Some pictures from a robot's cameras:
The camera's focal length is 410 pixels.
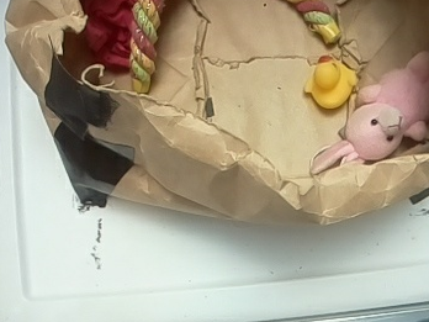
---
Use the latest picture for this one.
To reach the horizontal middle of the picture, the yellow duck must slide left.
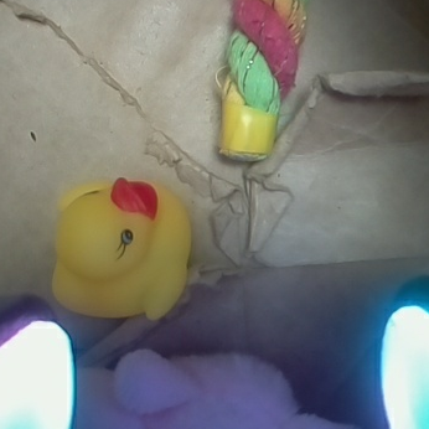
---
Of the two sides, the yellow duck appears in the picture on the left.
